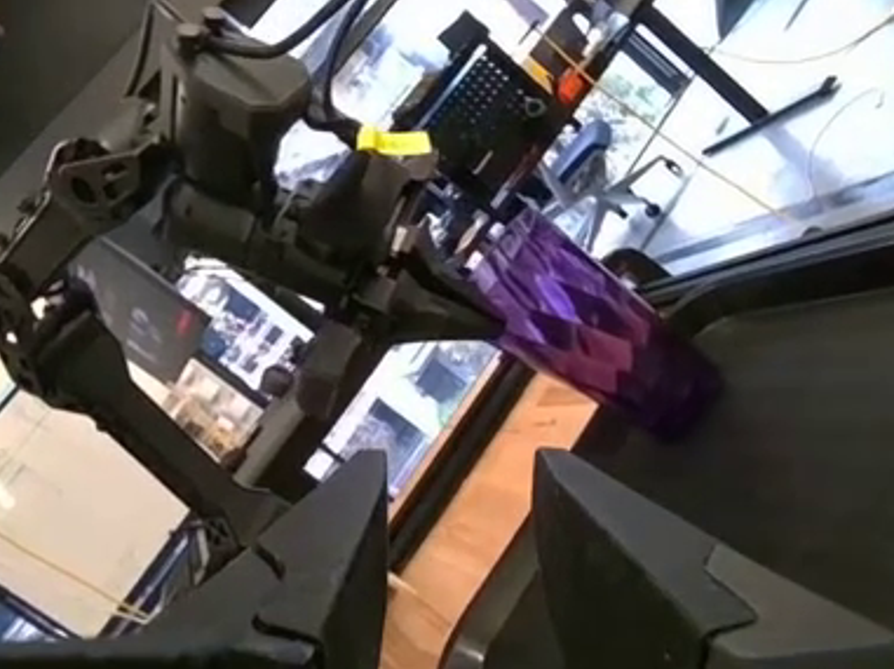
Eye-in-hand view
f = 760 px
Input: In the real world, how long is the purple cup, in mm? Reply in plain English.
Output: It's 170 mm long.
Input: I'm about to grab the purple cup. How wide is it, in mm? Reply in plain English.
Output: It measures about 70 mm.
Input: Estimate the camera's range to the purple cup. [mm] Reply in plain English.
Output: Close to 465 mm.
